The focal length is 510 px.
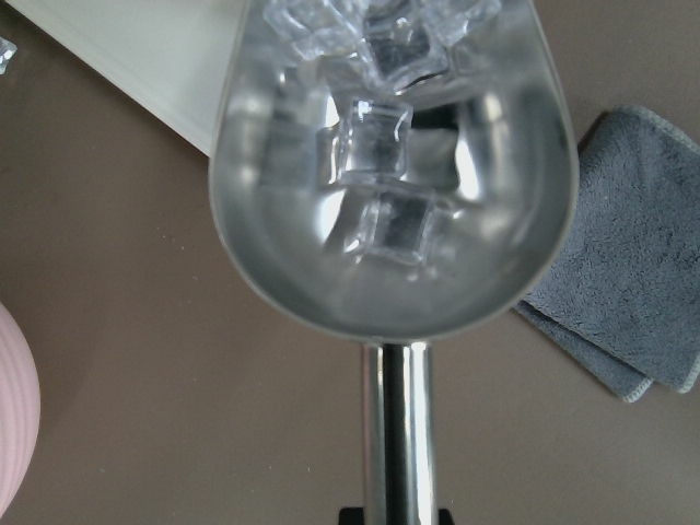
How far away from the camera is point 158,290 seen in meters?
0.303

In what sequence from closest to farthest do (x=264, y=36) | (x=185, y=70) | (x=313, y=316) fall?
1. (x=313, y=316)
2. (x=264, y=36)
3. (x=185, y=70)

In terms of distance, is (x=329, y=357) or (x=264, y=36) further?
(x=329, y=357)

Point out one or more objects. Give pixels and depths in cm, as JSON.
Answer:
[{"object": "scoop", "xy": [394, 242], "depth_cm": 12.8}]

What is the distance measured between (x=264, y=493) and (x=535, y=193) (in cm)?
24.2

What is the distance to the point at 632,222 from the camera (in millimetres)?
282

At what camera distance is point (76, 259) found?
304 mm

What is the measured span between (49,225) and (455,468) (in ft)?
0.930

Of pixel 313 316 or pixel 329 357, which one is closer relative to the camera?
pixel 313 316

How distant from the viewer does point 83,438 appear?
0.312m

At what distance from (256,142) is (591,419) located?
0.259m

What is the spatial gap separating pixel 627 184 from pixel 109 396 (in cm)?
32.7

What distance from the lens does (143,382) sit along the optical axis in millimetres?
308

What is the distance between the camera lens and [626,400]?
294 mm

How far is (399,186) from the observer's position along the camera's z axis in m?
0.129

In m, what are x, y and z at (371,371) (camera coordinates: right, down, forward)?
(0.004, 0.019, 0.089)

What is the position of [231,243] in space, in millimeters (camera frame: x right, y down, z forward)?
(-34, -5, 144)

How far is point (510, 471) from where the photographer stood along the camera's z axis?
0.987ft
